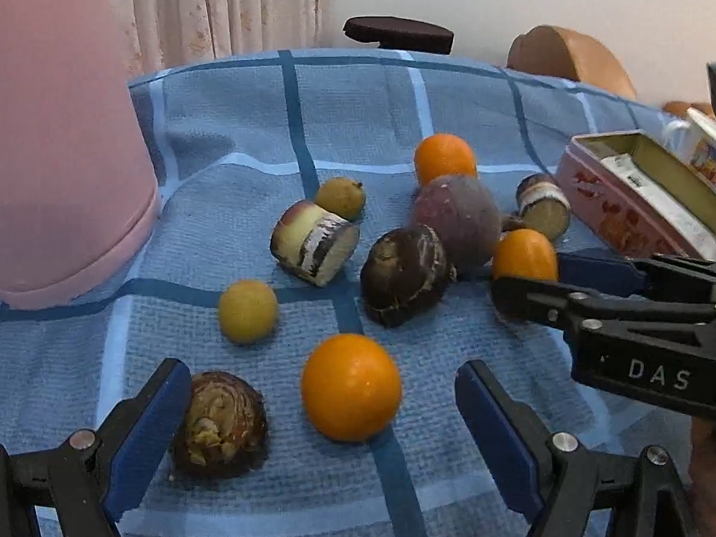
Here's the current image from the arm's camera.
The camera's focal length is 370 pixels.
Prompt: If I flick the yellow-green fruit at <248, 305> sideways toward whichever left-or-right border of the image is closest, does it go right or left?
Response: left

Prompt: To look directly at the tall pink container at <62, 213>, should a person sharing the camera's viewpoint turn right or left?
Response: left

